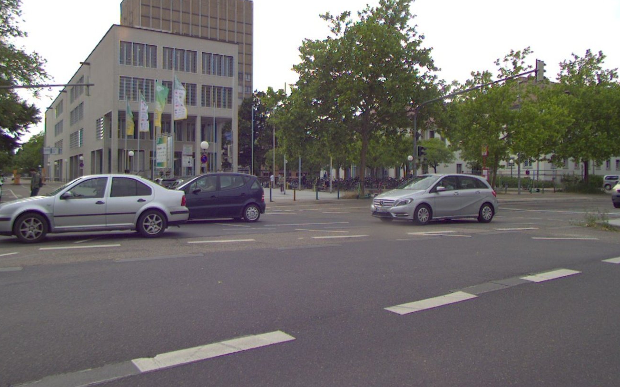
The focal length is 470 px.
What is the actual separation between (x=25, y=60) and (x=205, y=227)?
71.6 feet

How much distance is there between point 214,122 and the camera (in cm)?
6815

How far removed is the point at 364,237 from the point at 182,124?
5853 cm

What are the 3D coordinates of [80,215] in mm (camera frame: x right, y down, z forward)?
(-4955, 464, 9675)

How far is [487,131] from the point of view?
36201 mm

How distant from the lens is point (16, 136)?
241 feet

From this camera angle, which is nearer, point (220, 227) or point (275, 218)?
point (220, 227)

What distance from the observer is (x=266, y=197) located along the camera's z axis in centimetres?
1530

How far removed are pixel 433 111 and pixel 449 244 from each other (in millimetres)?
19607

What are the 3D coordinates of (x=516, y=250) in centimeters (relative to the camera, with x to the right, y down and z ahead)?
(387, 102, 950)

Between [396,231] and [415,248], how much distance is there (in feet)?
8.12

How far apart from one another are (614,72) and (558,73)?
4181 mm

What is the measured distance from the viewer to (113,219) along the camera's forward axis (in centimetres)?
1002

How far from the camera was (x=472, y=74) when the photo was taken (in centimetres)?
3916

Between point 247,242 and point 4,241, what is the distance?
500 centimetres

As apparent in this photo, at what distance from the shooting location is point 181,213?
427 inches

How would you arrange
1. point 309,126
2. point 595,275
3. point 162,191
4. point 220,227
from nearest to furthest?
1. point 595,275
2. point 162,191
3. point 220,227
4. point 309,126

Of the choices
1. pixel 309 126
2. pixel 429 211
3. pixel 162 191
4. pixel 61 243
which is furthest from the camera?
pixel 309 126

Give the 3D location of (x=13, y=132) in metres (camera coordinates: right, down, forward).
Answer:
(-49.90, -9.76, 73.50)

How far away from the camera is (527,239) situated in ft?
36.5

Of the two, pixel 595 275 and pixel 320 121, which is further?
pixel 320 121

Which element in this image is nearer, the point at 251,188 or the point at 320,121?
the point at 251,188

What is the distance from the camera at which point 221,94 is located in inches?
2459
